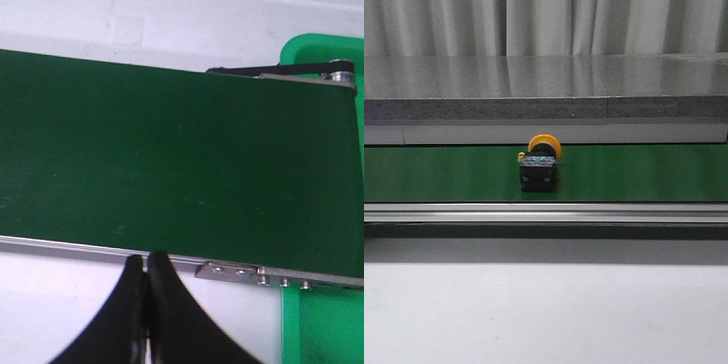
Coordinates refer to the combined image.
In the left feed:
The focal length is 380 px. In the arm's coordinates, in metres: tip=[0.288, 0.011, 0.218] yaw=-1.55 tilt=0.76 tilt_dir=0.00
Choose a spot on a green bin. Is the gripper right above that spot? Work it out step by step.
Green bin: at (335, 330)
Where the gripper would land: (150, 314)
Offset right in the picture ≈ 0.147 m
Offset up in the picture ≈ -0.010 m
Picture right, in the arm's axes = (cos(yaw), sin(yaw)) = (cos(-1.55), sin(-1.55)) = (0.021, -1.000)
Picture up, in the arm's axes = (-sin(yaw), cos(yaw)) = (1.000, 0.021)
Move = offset right * picture right + offset up * picture up = 0.147 * (0.021, -1.000) + (-0.010) * (1.000, 0.021) = (-0.007, -0.147) m
New position = tip + move = (0.288, 0.011) + (-0.007, -0.147) = (0.281, -0.136) m
Distance to move = sqrt((-0.007)^2 + (-0.147)^2) = 0.147 m
Lined up (within 0.02 m)? 0.147 >= 0.02, so no
